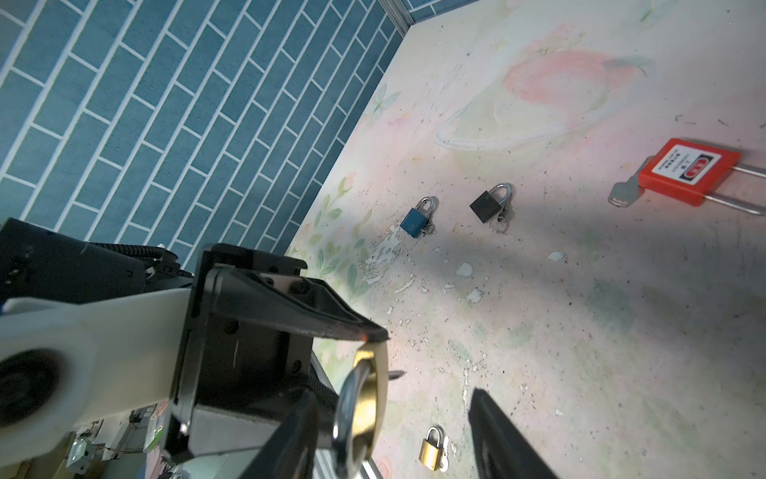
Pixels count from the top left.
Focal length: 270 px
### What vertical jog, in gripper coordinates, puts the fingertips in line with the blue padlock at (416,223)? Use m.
down: 0.063 m

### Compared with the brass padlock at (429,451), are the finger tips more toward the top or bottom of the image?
top

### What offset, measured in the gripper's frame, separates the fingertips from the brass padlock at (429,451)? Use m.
right: 0.044 m, down: 0.219 m and forward: 0.104 m

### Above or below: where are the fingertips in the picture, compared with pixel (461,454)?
above

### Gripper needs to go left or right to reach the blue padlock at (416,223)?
right

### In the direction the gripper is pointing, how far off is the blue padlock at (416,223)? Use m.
approximately 0.321 m

